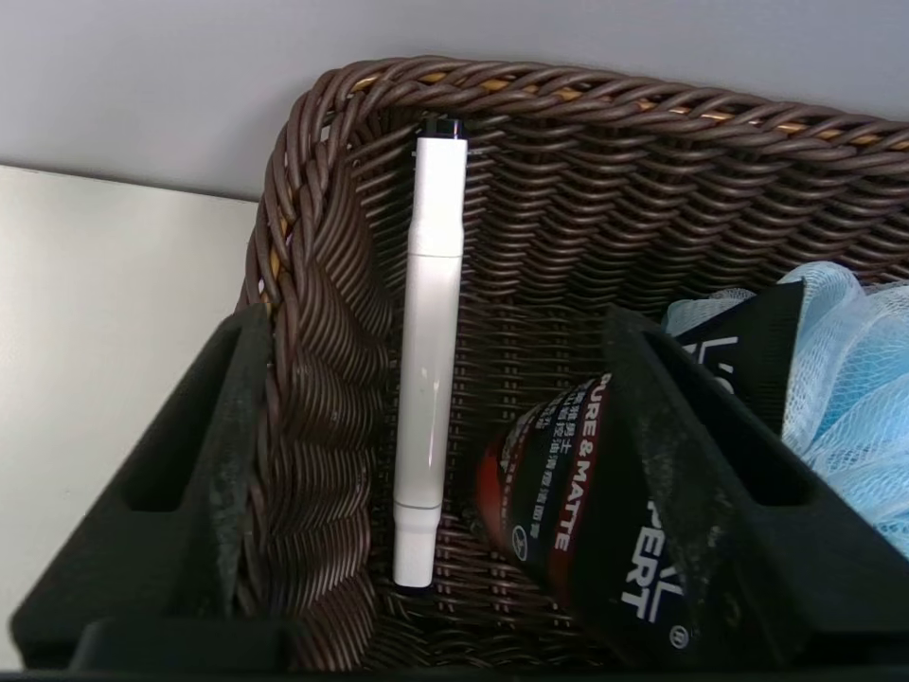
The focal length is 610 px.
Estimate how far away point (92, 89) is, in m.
0.214
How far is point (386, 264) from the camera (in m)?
0.224
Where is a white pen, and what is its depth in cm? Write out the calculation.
Location: (428, 360)
Edge pixels: (401, 351), (454, 355)
Size in pixels = √((454 − 401)² + (355 − 351)²) = 53 px
True size ≈ 1.5 cm
Depth = focal length × true size / size in pixels = 610 × 1.5 / 53 = 17.3 cm
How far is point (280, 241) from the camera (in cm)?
14.7
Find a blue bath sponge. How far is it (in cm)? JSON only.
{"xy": [891, 379], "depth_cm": 13.0}
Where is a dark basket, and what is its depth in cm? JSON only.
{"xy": [541, 105], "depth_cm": 16.2}
